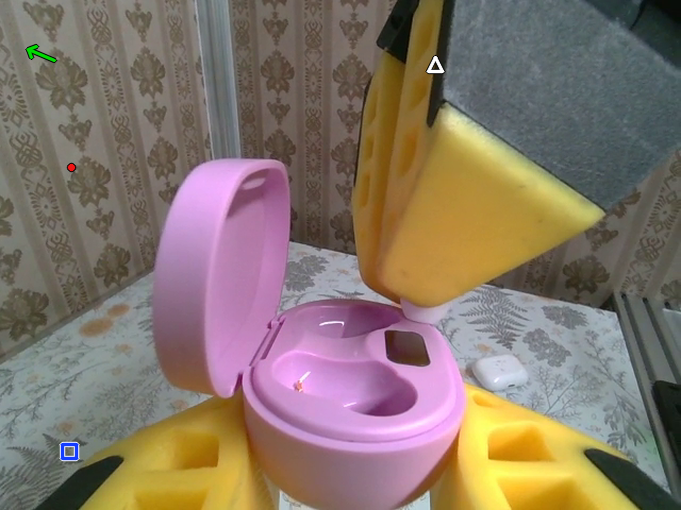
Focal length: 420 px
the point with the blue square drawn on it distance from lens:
38.6 centimetres
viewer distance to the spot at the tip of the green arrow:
48.4 centimetres
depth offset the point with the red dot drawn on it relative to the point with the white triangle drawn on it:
48.9 centimetres
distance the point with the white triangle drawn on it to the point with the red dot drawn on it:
63.0 centimetres
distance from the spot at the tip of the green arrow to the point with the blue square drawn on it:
45.3 centimetres
